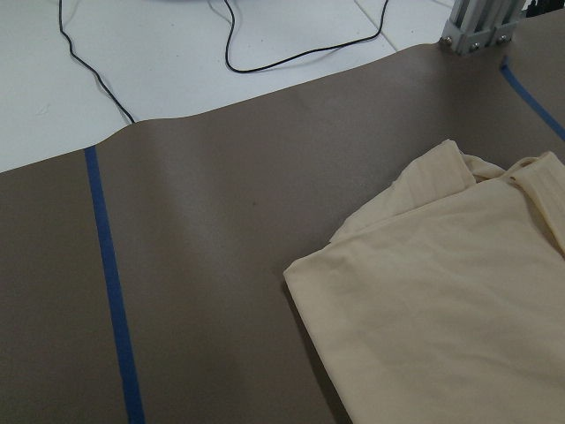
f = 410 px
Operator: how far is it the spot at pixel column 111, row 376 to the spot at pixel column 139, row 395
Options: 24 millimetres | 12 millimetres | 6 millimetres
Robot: 24 millimetres
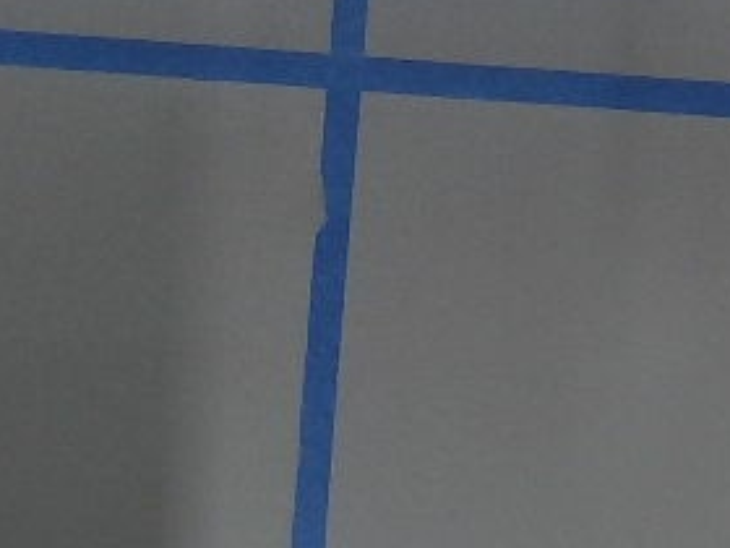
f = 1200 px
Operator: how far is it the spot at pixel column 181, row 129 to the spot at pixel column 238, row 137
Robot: 17 millimetres
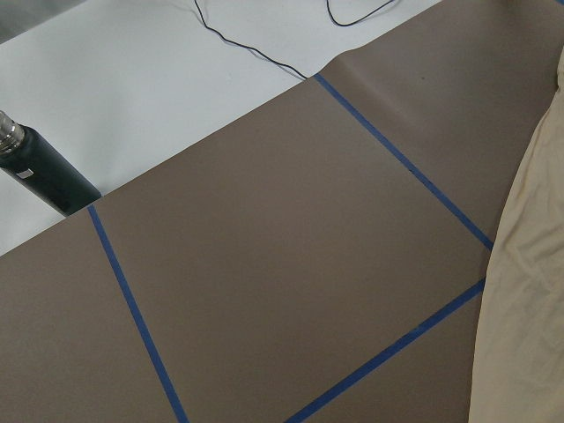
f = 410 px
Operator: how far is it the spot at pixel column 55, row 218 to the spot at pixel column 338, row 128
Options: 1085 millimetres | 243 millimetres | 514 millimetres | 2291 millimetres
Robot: 514 millimetres
